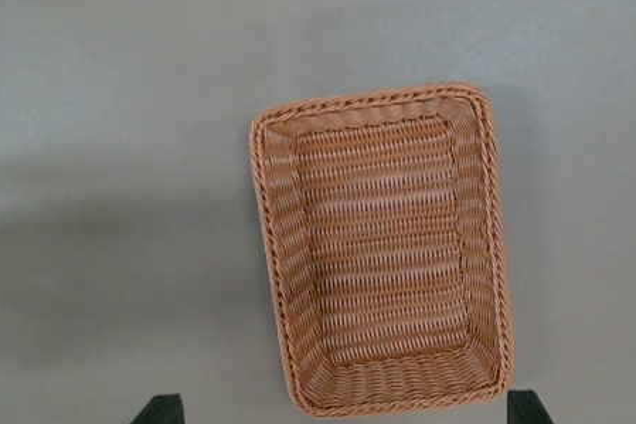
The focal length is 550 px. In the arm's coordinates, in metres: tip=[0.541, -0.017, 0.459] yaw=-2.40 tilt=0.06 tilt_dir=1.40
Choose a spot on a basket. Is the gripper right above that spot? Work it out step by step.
Basket: pixel (377, 185)
Spot straight below the gripper: (388, 194)
Error right in the picture ≈ -0.012 m
Error up in the picture ≈ 0.011 m
Picture right, in the arm's axes = (cos(yaw), sin(yaw)) = (cos(-2.40), sin(-2.40)) = (-0.737, -0.675)
Picture up, in the arm's axes = (-sin(yaw), cos(yaw)) = (0.675, -0.737)
Move = error right × picture right + error up × picture up = -0.012 × (-0.737, -0.675) + 0.011 × (0.675, -0.737) = (0.016, 0.000) m
Goal = tip + move = (0.541, -0.017) + (0.016, 0.000) = (0.557, -0.017) m
Distance to move = √(0.016² + 0.000²) = 0.016 m
Lined up (within 0.02 m)? 0.016 < 0.02, so yes
